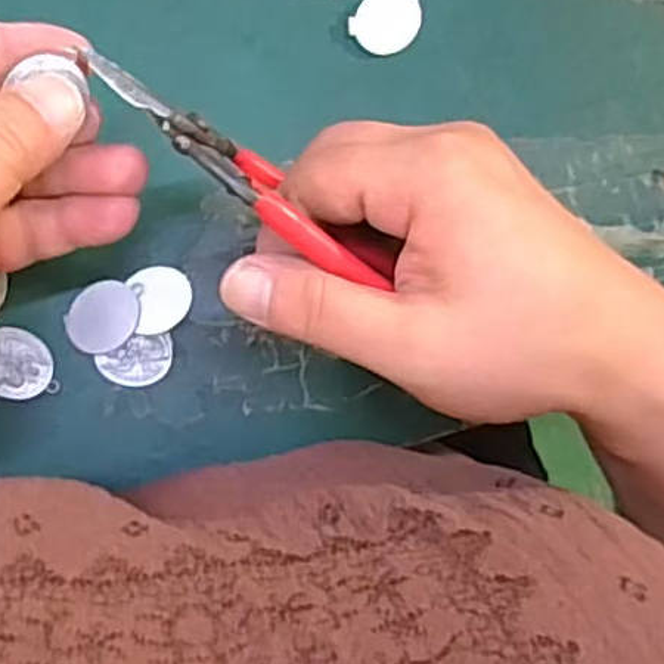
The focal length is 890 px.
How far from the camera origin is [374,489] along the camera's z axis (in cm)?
24.6

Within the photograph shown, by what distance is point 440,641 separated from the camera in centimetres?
18.7

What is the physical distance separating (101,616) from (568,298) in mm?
132

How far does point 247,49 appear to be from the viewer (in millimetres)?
305

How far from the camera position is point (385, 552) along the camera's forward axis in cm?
21.9

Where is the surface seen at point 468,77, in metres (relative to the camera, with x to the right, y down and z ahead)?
(0.049, -0.091, 0.320)

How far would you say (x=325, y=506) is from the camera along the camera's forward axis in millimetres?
244

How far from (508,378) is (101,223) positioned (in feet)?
0.368

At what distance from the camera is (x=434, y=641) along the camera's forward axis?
0.187 meters

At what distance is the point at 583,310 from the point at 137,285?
0.464 feet

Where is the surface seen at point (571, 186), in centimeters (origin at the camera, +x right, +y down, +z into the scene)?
(8.6, -5.2, 32.5)

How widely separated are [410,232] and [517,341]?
0.125ft

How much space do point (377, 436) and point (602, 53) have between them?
6.39 inches

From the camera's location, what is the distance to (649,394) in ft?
0.765

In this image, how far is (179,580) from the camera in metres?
0.208

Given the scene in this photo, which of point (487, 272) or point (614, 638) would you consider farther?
point (487, 272)

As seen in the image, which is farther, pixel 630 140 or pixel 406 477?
pixel 630 140

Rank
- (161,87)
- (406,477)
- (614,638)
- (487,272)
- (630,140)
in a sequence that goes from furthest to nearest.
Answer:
(630,140)
(161,87)
(406,477)
(487,272)
(614,638)

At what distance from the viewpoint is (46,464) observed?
286 millimetres

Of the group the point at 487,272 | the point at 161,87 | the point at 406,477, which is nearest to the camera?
the point at 487,272

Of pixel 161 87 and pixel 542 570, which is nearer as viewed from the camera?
pixel 542 570

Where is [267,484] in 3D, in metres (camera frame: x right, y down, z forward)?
(-0.019, 0.044, 0.259)

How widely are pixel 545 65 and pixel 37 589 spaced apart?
245 millimetres
